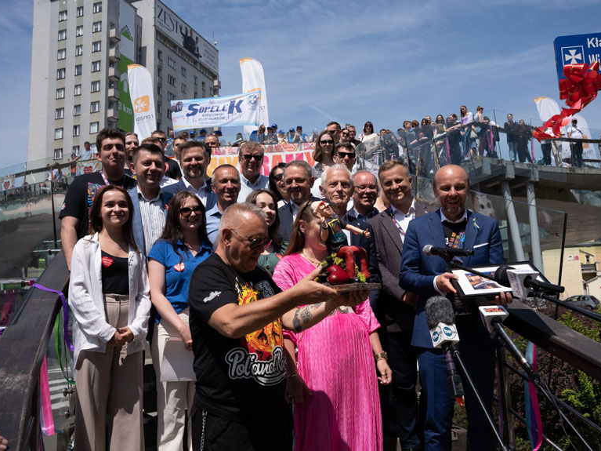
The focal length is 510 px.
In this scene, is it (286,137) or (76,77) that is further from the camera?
(76,77)

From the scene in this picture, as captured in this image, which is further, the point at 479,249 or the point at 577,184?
the point at 577,184

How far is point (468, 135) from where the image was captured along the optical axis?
10894 mm

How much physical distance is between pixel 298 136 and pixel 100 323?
46.5 ft

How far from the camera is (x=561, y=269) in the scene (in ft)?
21.6

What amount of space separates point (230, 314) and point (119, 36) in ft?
216

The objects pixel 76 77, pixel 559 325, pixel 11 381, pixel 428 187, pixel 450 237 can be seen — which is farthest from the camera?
pixel 76 77

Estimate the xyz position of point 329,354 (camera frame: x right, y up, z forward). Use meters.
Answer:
(0.17, -0.75, 2.94)

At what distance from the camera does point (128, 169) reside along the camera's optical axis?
5870 millimetres

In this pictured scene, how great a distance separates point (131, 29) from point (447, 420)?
68.7m

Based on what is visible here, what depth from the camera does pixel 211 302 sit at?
89.8 inches

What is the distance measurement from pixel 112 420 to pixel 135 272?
97 cm

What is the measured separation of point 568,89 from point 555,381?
780 cm

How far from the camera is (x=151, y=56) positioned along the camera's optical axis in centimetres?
6745

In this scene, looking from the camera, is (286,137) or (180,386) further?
(286,137)

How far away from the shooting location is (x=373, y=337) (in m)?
3.31

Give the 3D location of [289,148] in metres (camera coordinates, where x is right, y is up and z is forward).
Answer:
(-0.32, 2.30, 15.14)

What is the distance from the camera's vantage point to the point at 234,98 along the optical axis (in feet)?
60.5

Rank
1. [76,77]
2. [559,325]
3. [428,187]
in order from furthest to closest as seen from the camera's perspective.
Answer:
[76,77] → [428,187] → [559,325]

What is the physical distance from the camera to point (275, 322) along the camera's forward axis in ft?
8.42

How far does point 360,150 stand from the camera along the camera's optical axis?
9908 millimetres

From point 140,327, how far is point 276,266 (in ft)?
3.52

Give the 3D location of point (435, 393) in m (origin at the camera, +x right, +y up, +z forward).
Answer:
(0.82, -1.02, 3.06)
